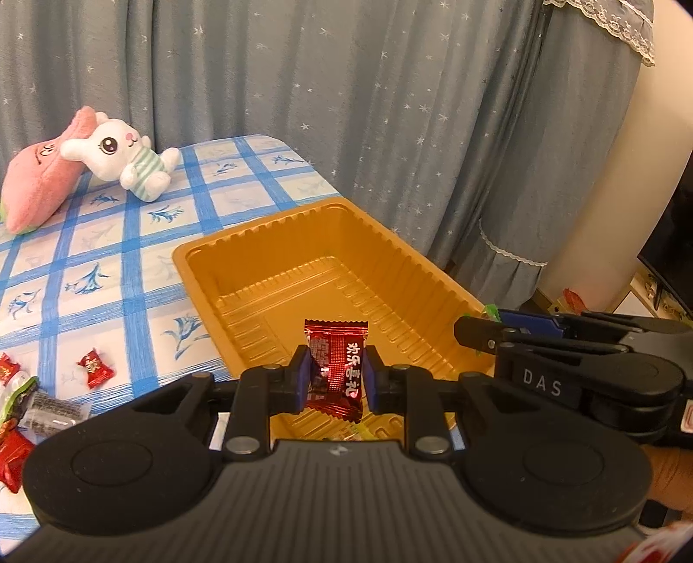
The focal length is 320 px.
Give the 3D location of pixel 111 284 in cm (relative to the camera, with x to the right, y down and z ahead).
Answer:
(-26.7, 1.2, 31.4)

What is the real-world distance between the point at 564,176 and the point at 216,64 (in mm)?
1098

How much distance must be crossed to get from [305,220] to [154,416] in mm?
311

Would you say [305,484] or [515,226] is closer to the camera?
[305,484]

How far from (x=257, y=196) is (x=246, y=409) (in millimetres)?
443

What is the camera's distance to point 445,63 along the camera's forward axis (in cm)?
81.3

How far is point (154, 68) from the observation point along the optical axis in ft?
1.638

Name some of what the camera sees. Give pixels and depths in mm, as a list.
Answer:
- red foil candy [336, 363]: 145 mm
- tray [208, 256]: 301 mm
- blue-checked tablecloth [130, 260]: 345 mm

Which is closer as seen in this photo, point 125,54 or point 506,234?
point 125,54

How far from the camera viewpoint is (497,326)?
6.41 inches

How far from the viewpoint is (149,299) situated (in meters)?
0.311

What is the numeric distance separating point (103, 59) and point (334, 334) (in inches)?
25.93

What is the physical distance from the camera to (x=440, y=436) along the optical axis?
0.063 metres

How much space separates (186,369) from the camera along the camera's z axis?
0.262m

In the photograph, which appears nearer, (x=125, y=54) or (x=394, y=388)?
(x=394, y=388)

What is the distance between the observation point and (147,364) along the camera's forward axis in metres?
0.256

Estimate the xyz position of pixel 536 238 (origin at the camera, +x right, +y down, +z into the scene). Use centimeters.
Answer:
(76.2, -13.7, 107.0)

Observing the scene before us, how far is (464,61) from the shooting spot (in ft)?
2.634
